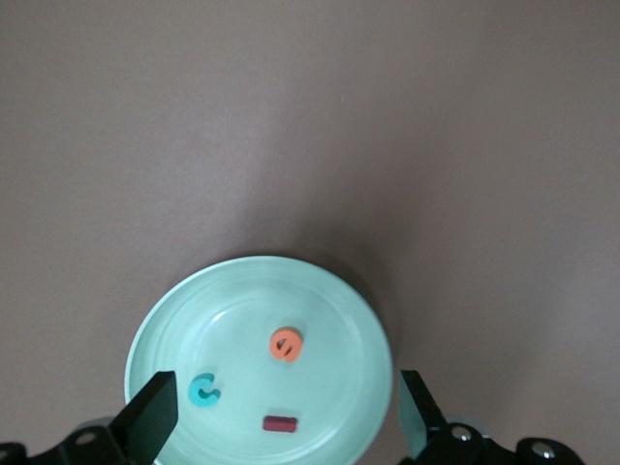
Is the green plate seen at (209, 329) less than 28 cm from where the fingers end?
yep
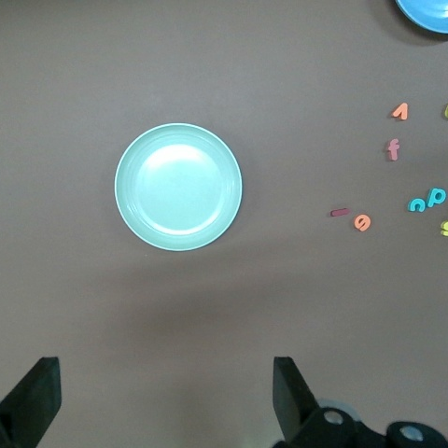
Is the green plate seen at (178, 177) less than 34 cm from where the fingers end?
nope
